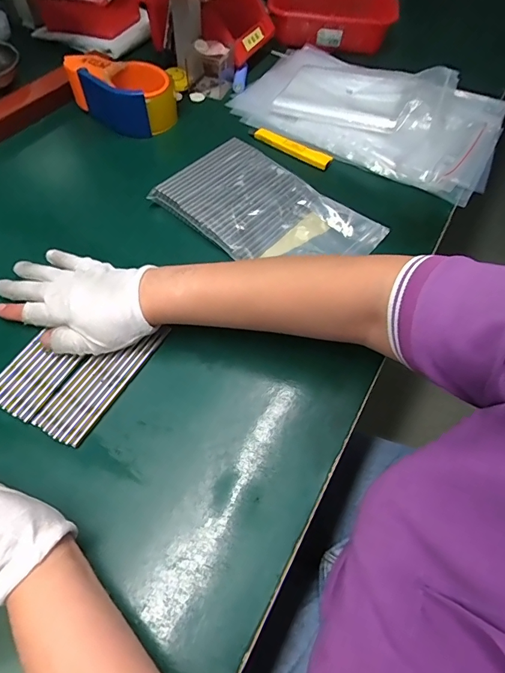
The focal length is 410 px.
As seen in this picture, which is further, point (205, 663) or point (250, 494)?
point (250, 494)

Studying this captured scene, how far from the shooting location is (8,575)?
24.0 centimetres

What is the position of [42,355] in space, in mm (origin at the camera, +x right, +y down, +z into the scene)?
(-194, 18, 379)

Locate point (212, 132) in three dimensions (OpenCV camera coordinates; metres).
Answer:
(-0.058, -0.299, 0.605)

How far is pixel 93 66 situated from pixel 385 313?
1.679ft

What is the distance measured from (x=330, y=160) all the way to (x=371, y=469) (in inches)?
16.30

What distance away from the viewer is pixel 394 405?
692 mm

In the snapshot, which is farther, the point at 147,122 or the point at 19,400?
the point at 147,122

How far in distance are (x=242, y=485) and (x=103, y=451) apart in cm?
11.9

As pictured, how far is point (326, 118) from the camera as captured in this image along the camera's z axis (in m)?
0.569

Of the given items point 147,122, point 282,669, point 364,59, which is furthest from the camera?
point 364,59

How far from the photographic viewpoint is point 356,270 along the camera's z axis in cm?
33.2

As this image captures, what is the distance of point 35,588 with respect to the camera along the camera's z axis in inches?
9.33

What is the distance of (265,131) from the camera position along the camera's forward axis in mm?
568

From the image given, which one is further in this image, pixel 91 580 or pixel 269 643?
pixel 269 643

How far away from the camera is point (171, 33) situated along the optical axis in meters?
0.608

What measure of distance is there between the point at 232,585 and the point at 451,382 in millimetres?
214

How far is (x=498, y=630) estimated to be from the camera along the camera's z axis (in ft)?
0.638

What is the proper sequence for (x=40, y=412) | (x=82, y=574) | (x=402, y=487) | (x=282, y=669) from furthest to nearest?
(x=282, y=669), (x=40, y=412), (x=402, y=487), (x=82, y=574)

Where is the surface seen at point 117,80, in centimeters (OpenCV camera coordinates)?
(-18.6, -35.4, 56.8)

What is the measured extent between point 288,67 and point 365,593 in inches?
28.21

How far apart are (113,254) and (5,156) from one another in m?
0.218

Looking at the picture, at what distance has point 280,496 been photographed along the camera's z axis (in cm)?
32.7
